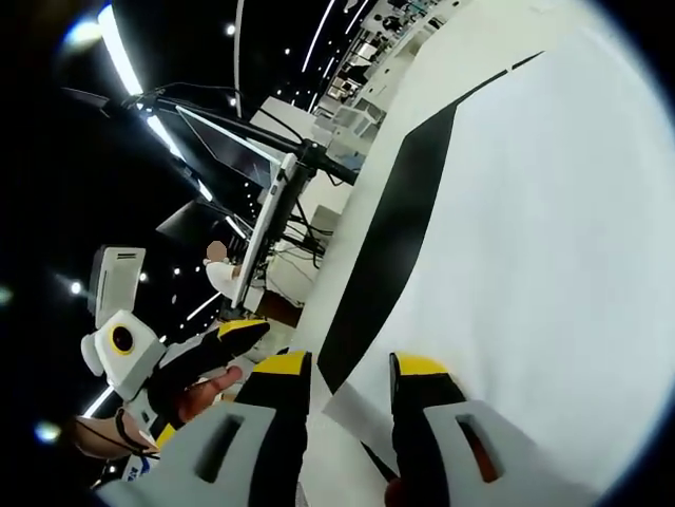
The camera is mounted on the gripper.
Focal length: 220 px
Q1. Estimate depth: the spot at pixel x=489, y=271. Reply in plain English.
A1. Roughly 87 mm from the viewpoint.

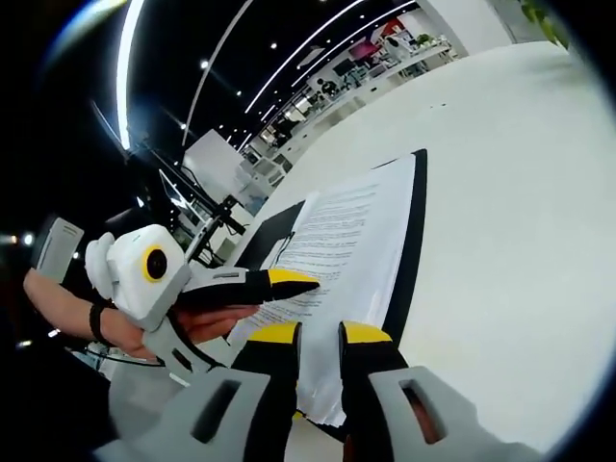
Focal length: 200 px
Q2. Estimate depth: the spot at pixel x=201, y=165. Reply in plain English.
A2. Roughly 3868 mm from the viewpoint.

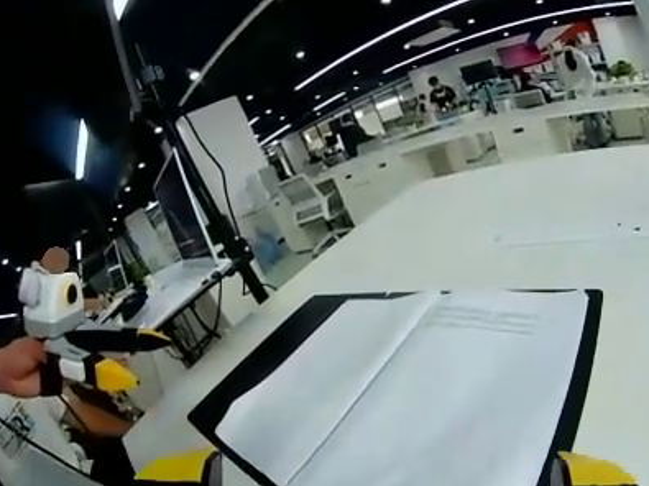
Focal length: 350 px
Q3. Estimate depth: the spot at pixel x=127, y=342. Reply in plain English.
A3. Roughly 374 mm from the viewpoint.

